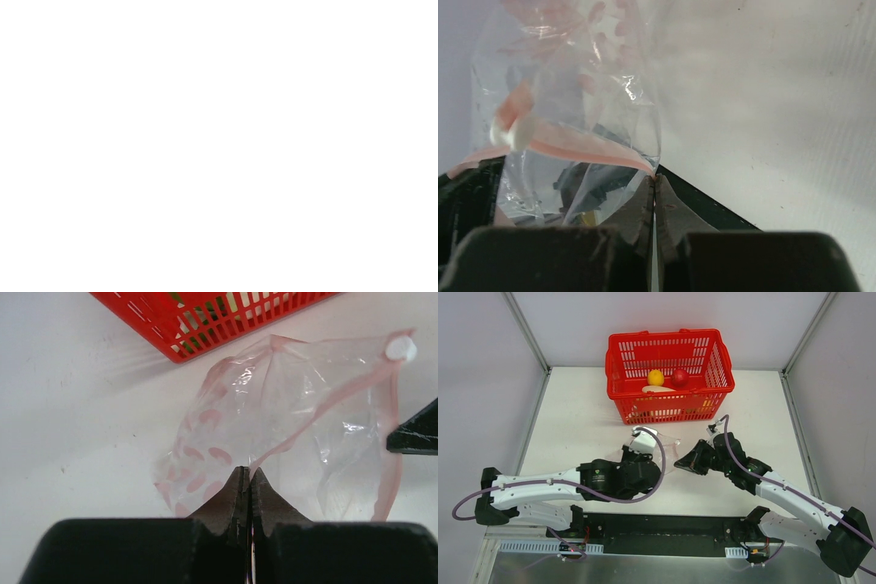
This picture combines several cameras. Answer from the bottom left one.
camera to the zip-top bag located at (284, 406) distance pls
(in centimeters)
36.2 cm
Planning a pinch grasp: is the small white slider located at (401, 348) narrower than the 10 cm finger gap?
yep
